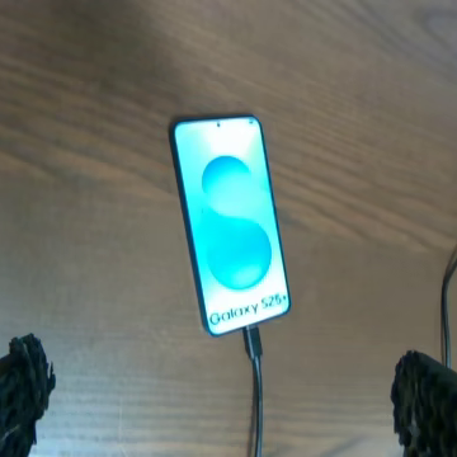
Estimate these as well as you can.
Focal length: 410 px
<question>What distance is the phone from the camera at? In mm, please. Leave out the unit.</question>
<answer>304</answer>
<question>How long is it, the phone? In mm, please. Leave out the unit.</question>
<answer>156</answer>
